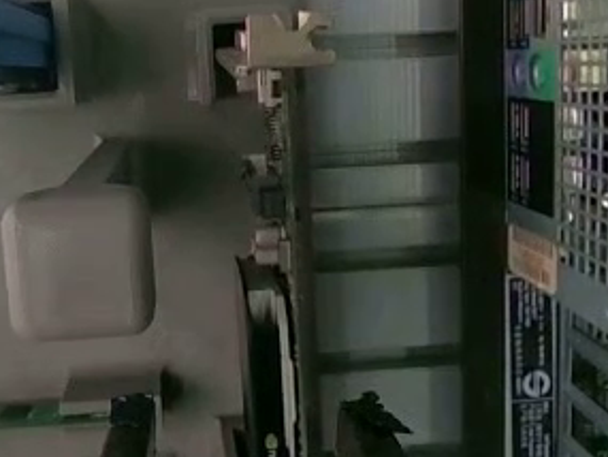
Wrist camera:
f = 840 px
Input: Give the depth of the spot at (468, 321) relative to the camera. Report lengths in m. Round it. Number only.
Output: 0.32
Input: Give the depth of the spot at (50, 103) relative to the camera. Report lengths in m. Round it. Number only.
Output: 0.26
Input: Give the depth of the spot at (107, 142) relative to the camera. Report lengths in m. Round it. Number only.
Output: 0.28
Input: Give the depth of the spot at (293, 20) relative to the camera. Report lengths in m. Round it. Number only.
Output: 0.18
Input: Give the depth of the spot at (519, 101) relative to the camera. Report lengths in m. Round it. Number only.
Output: 0.29
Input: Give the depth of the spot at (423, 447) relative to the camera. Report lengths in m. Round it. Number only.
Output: 0.34
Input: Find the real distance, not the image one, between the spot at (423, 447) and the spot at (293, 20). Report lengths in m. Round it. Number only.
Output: 0.21
